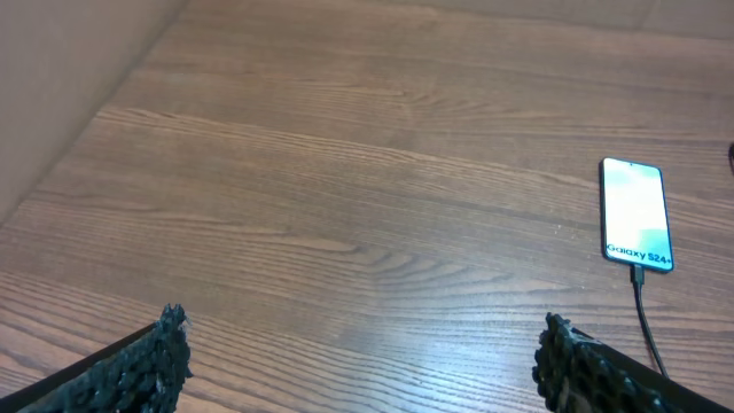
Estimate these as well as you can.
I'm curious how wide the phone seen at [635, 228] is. 8 centimeters.
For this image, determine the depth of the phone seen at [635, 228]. 46 centimeters.
